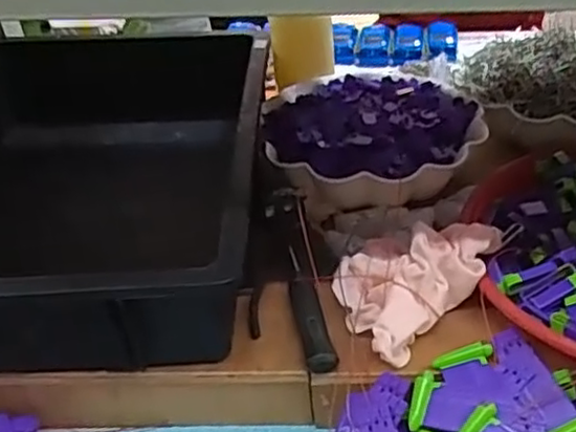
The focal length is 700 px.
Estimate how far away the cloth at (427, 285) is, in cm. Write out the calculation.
Endpoints: (491, 225), (375, 352)
True size ≈ 13.3 cm
Apparent size = √((491 - 375)² + (352 - 225)²) = 172 px
Distance from the camera = focal length · true size / apparent size = 700 · 13.3 / 172 = 54.1 cm
